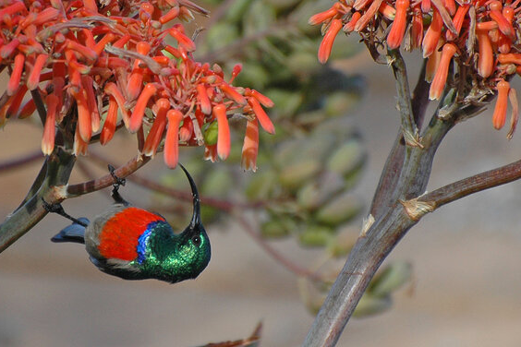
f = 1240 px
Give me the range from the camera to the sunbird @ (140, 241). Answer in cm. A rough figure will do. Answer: 53 cm.
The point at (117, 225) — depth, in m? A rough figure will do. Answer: 0.53 m.
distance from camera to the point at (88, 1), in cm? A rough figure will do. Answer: 47 cm.
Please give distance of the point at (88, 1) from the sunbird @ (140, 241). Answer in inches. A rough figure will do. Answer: 4 in.
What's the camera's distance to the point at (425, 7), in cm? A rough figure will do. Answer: 47 cm.
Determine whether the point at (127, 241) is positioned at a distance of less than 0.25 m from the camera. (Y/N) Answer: N.
